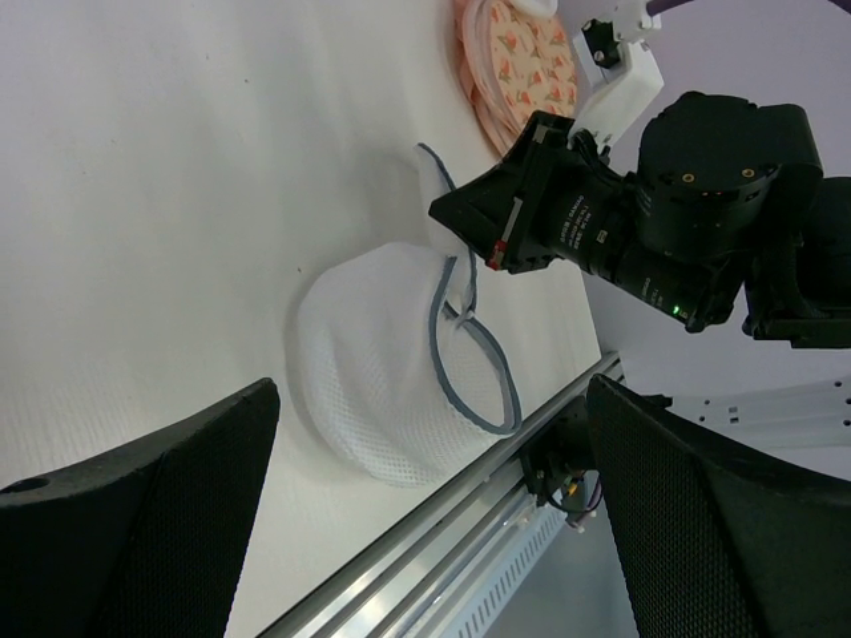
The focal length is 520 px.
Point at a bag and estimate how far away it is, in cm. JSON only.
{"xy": [408, 388], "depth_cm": 31.8}
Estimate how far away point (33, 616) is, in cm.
6.4
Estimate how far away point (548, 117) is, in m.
0.307
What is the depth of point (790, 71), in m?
0.682
